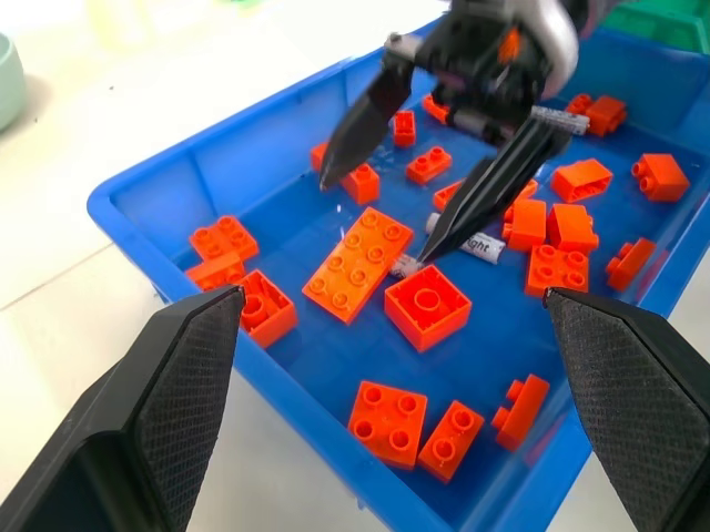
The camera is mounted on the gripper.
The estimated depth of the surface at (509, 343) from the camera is 9 inches.
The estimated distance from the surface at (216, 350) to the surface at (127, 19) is 20 inches.
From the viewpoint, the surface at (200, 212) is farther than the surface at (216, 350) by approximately 7 inches.
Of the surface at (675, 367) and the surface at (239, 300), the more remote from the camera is the surface at (239, 300).
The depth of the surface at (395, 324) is 9 inches.
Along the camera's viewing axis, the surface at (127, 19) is 17 inches out.
